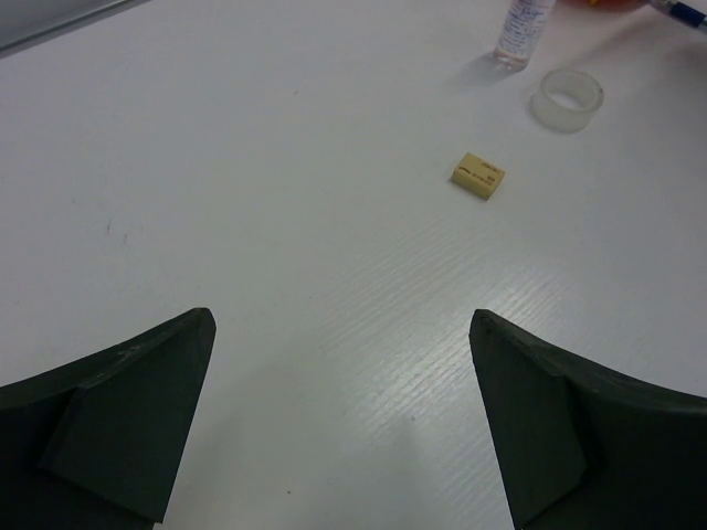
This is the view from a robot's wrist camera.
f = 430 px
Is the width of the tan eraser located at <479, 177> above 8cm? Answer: no
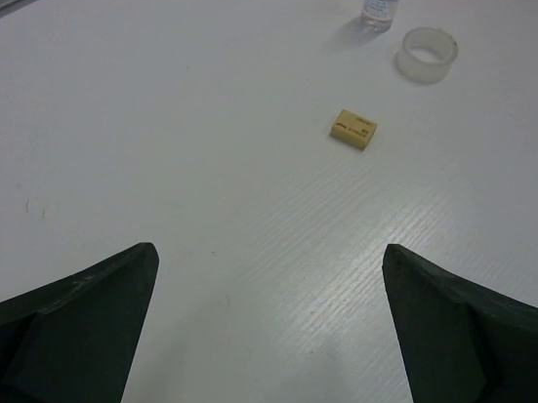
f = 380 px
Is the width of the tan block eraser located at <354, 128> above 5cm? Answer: no
